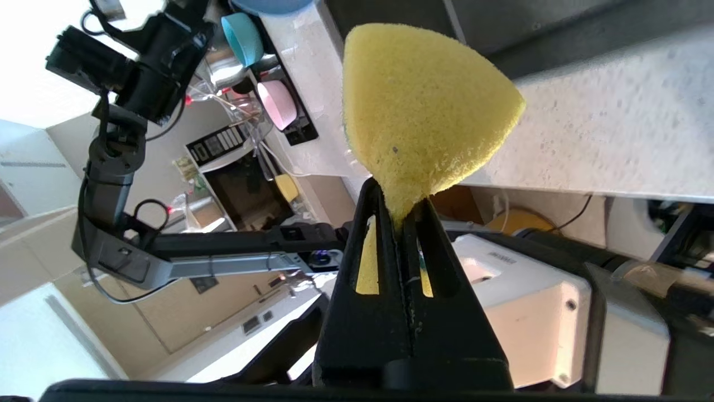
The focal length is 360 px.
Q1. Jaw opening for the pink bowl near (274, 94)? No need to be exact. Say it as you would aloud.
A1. seventy millimetres

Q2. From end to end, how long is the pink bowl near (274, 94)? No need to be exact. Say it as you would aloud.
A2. one hundred thirteen millimetres

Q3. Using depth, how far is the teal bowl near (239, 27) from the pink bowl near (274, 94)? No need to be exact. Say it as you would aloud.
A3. one hundred sixty-three millimetres

